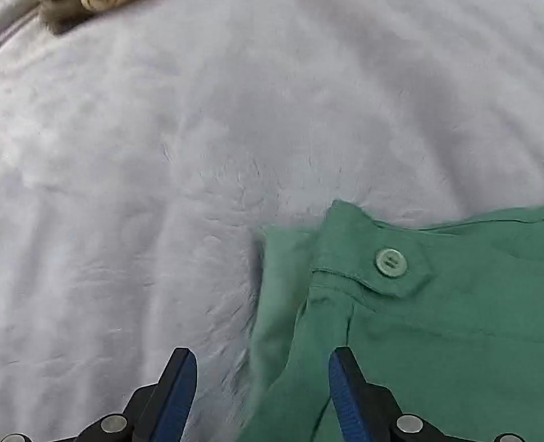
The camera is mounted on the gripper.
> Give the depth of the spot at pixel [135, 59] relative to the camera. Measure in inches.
~11.6 in
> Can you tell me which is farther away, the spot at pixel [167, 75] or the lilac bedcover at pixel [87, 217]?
the spot at pixel [167, 75]
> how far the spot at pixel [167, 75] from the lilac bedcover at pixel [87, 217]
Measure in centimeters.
~14.0 cm
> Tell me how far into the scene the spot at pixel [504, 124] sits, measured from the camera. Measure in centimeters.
~20.8 cm
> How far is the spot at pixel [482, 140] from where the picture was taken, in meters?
~0.199 m
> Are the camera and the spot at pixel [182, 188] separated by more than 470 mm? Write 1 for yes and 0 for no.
0
